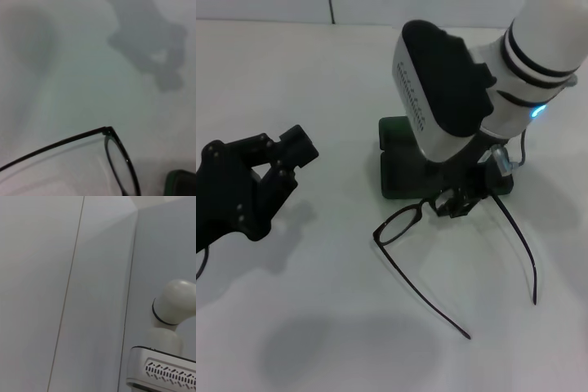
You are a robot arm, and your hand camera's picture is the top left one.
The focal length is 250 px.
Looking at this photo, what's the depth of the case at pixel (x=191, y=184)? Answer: about 25.3 cm
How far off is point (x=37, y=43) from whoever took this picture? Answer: about 31.0 cm
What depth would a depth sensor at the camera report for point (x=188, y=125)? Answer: about 31.5 cm
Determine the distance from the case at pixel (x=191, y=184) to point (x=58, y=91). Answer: about 17.6 cm
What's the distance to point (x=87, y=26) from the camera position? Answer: about 33.1 cm
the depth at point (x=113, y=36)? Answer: about 33.4 cm
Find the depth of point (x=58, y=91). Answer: about 29.9 cm
